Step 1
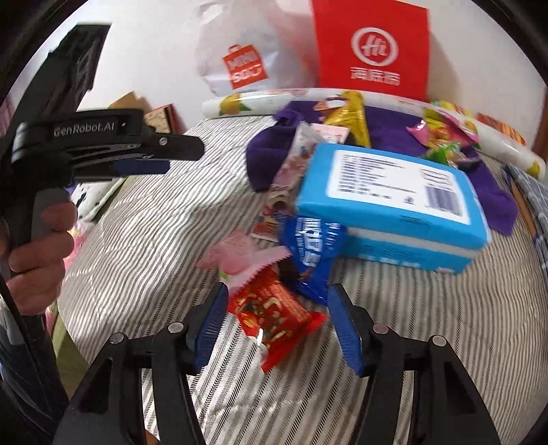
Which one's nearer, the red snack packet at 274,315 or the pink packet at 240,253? the red snack packet
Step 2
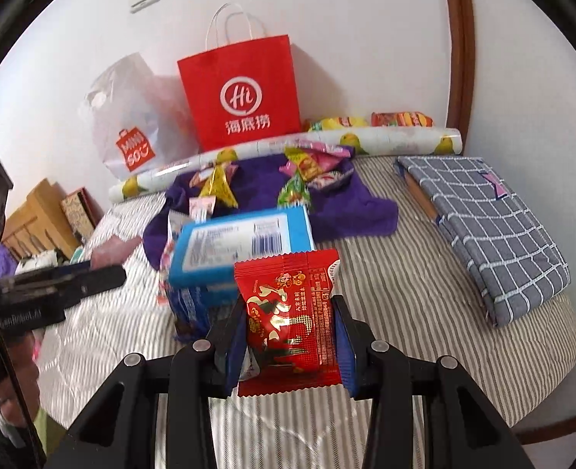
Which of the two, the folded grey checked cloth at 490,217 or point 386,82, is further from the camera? point 386,82
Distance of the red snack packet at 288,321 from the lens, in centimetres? about 10.0 centimeters
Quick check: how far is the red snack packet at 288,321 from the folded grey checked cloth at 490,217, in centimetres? about 35.5 centimeters
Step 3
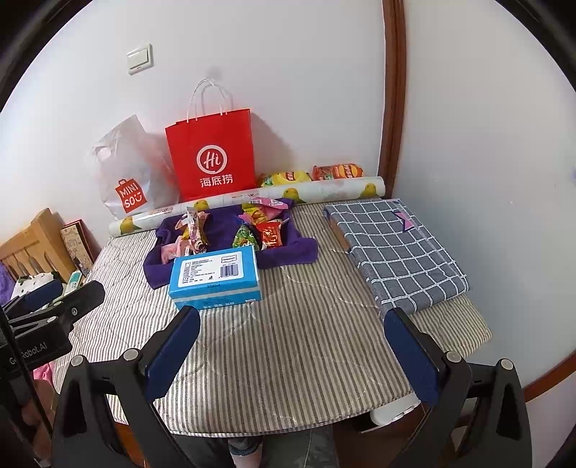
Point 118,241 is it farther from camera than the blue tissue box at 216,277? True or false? true
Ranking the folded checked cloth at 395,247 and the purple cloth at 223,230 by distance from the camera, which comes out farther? the purple cloth
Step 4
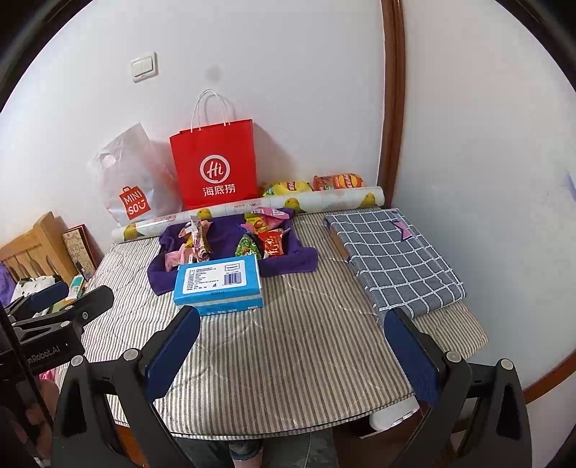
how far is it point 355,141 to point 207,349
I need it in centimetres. about 74.8 centimeters
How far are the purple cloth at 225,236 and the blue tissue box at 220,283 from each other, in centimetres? about 22.9 centimeters
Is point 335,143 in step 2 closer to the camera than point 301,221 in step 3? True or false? true
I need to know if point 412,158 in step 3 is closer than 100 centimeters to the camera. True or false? true
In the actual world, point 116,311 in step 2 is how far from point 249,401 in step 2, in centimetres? about 23.1 centimeters
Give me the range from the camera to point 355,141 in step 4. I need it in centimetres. about 69.7 centimeters
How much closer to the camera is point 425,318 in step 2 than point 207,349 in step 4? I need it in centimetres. 10.7 centimeters
